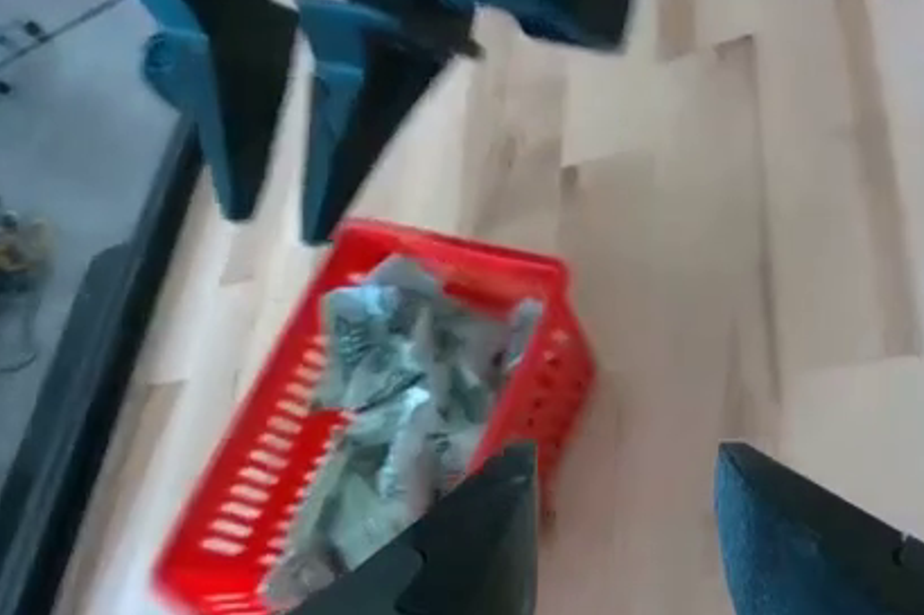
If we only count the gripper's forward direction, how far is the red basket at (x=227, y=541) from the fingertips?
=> 12.9 cm.
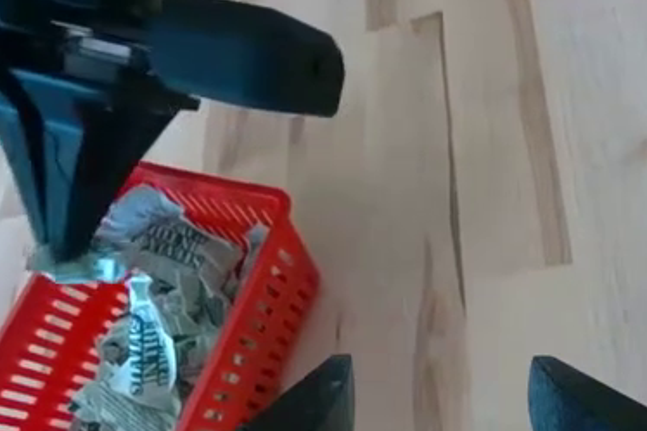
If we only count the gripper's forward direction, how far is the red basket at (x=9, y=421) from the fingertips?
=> 10.2 cm.
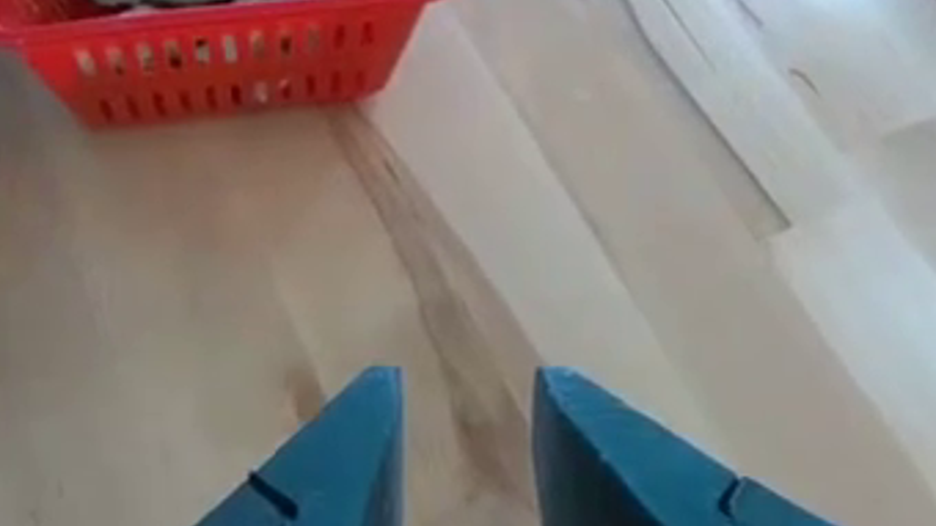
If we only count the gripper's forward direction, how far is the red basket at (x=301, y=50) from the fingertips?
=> 14.1 cm.
